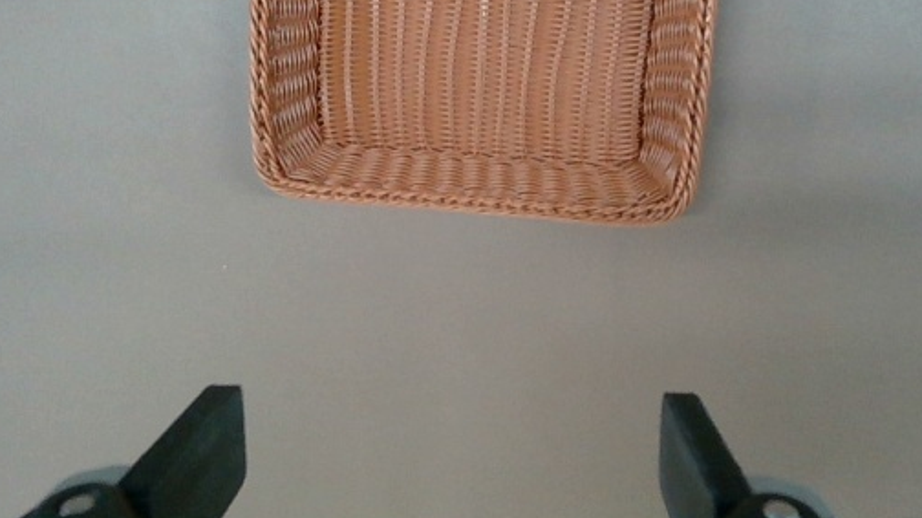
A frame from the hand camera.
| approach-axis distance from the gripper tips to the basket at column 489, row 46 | 0.433 m |
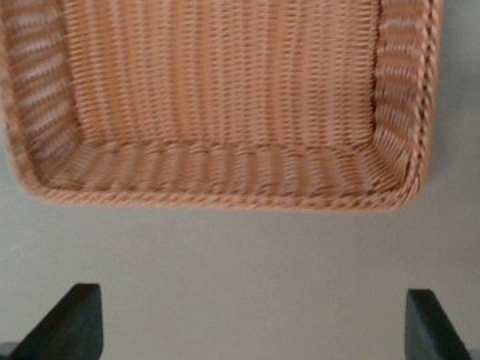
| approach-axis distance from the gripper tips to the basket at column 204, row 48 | 0.296 m |
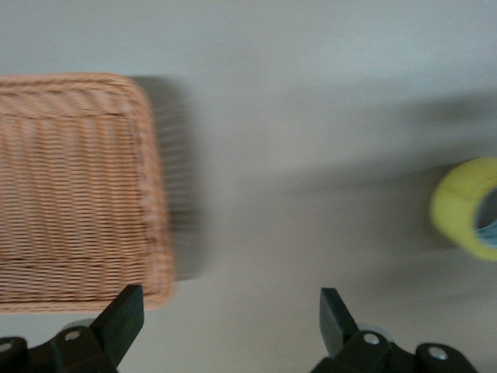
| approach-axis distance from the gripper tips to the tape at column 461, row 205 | 0.161 m |
